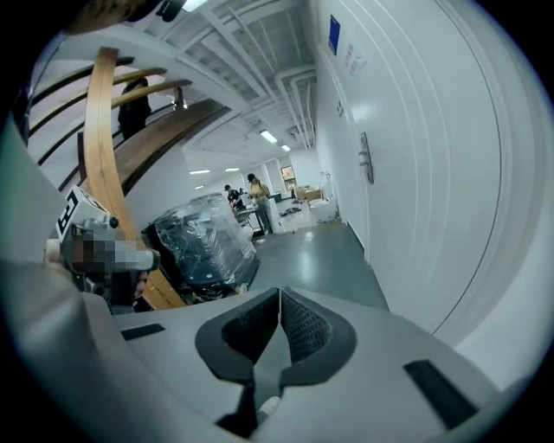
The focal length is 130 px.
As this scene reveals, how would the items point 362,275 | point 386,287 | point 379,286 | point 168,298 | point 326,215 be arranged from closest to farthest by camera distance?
point 168,298 → point 386,287 → point 379,286 → point 362,275 → point 326,215

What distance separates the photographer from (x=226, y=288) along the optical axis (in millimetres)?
1210

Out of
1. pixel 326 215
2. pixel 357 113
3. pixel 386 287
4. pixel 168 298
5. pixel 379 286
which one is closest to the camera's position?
pixel 168 298

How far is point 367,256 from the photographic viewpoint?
1176 mm

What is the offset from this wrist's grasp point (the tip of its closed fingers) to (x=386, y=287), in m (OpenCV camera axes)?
(0.806, 0.428, 0.643)

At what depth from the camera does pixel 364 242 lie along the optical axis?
1186 mm

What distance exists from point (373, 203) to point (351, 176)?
0.597 m

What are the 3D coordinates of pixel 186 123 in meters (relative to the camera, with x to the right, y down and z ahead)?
(-0.927, -1.005, 0.961)

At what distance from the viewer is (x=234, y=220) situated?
148.1 cm

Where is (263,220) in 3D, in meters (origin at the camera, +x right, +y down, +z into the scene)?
(-0.353, -0.065, 3.020)

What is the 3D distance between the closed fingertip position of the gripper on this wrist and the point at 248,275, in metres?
1.492

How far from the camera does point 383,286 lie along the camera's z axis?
818 millimetres

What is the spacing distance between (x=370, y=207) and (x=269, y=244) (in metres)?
1.774

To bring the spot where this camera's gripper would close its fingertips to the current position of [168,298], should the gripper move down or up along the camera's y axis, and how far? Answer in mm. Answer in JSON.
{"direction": "down", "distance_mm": 362}

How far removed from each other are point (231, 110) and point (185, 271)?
8.179 feet

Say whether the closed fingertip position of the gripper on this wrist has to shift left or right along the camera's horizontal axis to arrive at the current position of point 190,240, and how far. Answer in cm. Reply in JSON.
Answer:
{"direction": "left", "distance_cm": 74.6}

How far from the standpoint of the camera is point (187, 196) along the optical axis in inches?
89.48

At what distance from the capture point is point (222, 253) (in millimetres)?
1155

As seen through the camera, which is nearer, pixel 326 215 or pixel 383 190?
pixel 383 190

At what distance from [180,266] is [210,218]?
0.585 m

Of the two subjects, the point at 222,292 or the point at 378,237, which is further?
the point at 222,292

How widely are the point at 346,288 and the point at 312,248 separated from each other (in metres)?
0.832

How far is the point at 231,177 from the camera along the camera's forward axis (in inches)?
166.02

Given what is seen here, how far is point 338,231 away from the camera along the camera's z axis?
2.039 meters

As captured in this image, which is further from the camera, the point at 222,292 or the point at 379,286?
the point at 222,292

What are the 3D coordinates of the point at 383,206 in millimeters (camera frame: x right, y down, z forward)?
(671, -108, 710)

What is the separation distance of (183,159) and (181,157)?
0.080m
